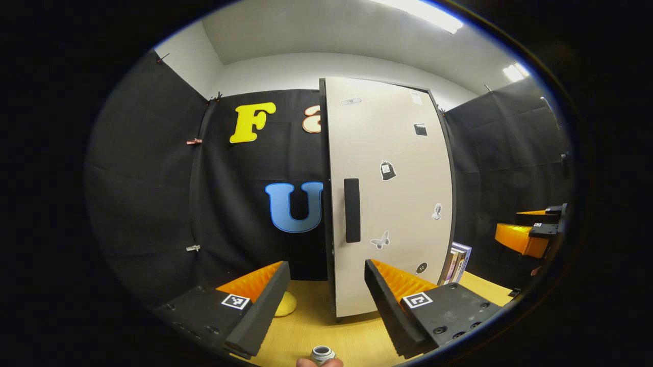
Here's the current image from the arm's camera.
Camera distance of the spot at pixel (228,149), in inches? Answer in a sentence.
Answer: From the viewpoint of this photo, the spot at pixel (228,149) is 33.1 inches away.
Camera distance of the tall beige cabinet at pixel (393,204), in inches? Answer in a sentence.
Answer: From the viewpoint of this photo, the tall beige cabinet at pixel (393,204) is 14.4 inches away.
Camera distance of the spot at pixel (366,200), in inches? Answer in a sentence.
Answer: From the viewpoint of this photo, the spot at pixel (366,200) is 14.2 inches away.
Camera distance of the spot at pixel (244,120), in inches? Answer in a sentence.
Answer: From the viewpoint of this photo, the spot at pixel (244,120) is 34.3 inches away.
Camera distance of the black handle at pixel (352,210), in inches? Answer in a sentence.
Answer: From the viewpoint of this photo, the black handle at pixel (352,210) is 13.7 inches away.
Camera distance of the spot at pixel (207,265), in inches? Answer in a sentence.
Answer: From the viewpoint of this photo, the spot at pixel (207,265) is 27.4 inches away.
